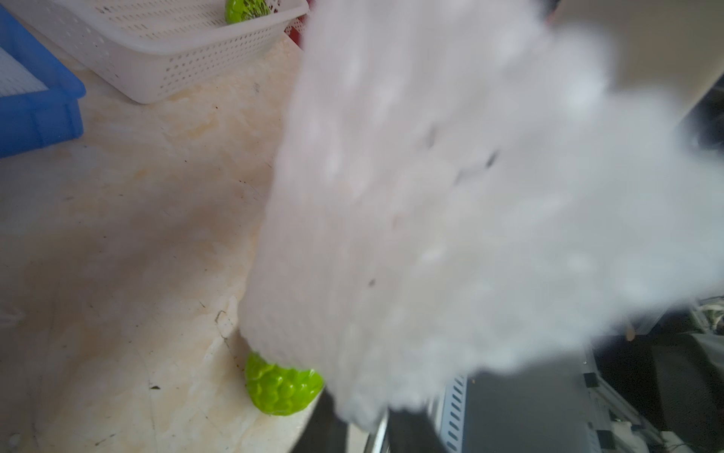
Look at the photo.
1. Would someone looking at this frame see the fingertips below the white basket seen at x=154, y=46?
Yes
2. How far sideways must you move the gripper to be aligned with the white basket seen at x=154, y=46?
Left 7.4 inches
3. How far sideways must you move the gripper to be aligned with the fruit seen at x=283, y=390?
Left 2.6 inches
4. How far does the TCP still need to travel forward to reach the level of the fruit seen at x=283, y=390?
2.5 inches
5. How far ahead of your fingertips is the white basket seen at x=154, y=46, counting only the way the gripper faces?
8.1 inches
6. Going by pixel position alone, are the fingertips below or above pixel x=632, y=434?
Above
